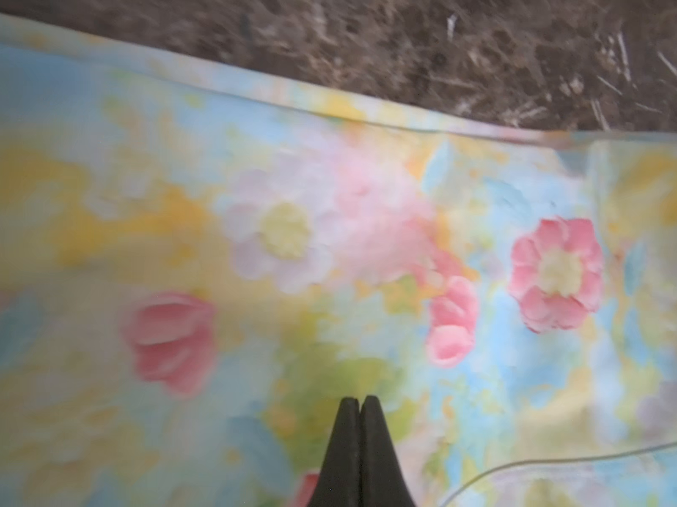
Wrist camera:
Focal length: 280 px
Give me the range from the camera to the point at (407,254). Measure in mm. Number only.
118
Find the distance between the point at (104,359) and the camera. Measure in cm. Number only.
9.5
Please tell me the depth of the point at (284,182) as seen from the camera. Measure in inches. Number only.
4.5
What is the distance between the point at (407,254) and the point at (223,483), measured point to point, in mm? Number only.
102
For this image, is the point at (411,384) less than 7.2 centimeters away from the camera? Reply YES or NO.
NO
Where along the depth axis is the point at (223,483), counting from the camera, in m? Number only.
0.100
